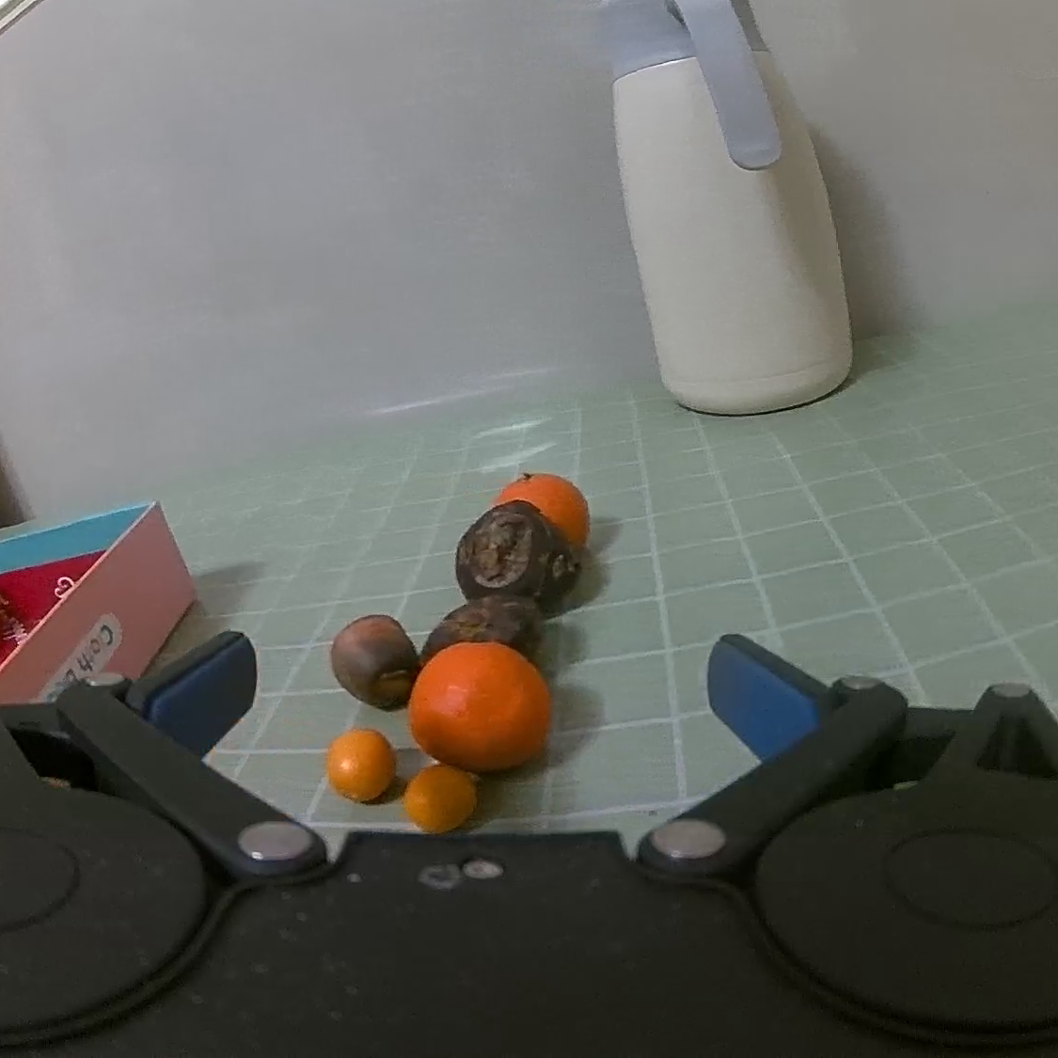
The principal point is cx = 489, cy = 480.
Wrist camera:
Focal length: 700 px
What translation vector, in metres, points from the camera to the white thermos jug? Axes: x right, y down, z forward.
(0.128, -0.141, 0.334)

